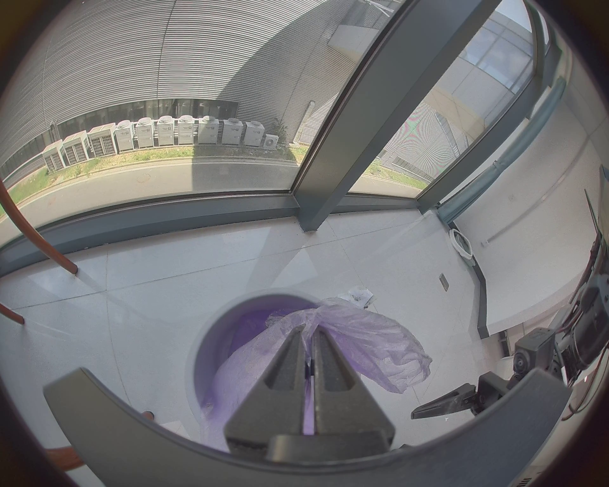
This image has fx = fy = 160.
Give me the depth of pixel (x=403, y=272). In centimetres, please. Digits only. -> 75.6
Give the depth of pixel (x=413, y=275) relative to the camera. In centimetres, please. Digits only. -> 78.7
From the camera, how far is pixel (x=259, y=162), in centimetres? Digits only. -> 45.6
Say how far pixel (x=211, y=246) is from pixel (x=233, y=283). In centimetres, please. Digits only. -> 12.6
